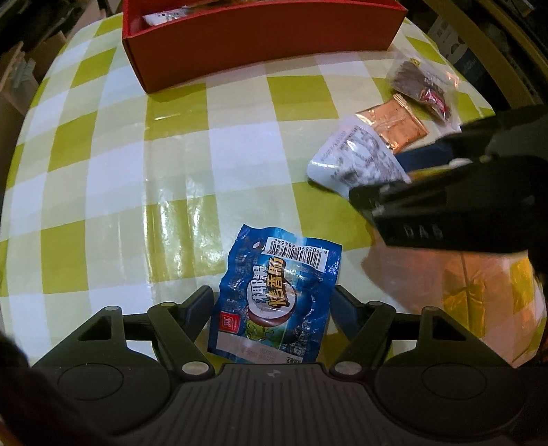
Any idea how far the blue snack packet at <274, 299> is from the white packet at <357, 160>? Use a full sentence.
Taking depth into account, the blue snack packet at <274, 299> and the white packet at <357, 160> are 11.4 centimeters apart.

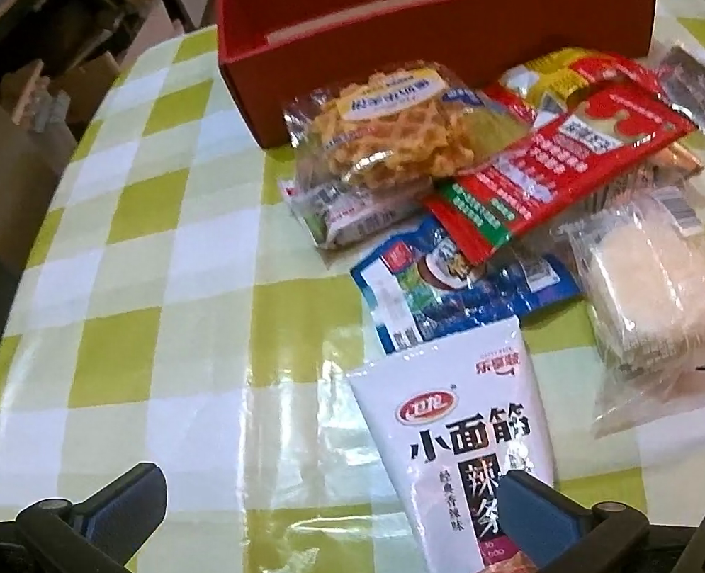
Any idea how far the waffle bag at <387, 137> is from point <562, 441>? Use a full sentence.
Taking depth into account, the waffle bag at <387, 137> and point <562, 441> are 15.7 centimeters apart.

